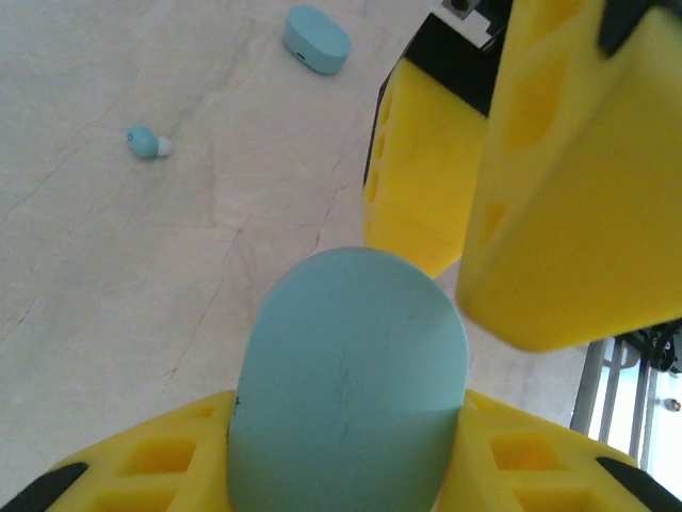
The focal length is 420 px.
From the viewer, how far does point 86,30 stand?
293 millimetres

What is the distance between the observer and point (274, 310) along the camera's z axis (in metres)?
0.074

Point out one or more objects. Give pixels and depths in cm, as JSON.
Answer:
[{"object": "charging case", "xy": [346, 373], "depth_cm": 7.1}]

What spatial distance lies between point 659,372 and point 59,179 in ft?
1.610

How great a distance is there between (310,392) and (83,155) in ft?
0.841

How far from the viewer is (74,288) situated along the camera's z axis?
22.8 centimetres

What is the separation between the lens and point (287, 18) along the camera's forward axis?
33.9cm

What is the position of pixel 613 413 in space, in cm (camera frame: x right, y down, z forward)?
(22.3, 12.5, 33.1)

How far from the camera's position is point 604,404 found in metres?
0.331

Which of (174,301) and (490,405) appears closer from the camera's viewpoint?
(490,405)

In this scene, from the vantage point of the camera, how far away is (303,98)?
341 millimetres

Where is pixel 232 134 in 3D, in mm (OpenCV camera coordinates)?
(-74, -89, 303)

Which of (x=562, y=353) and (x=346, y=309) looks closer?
(x=346, y=309)

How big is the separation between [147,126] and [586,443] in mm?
297

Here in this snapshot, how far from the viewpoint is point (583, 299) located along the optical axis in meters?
0.050

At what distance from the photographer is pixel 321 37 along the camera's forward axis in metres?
0.342

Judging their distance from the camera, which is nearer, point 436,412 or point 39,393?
point 436,412
